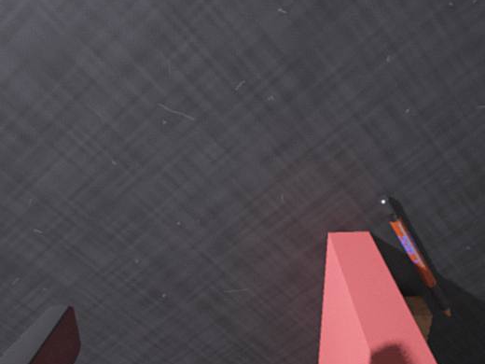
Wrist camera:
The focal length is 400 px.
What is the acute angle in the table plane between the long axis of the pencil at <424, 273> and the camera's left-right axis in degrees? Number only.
57

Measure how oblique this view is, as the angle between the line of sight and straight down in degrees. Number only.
27

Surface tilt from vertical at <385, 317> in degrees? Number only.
0

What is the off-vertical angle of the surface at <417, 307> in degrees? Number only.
0

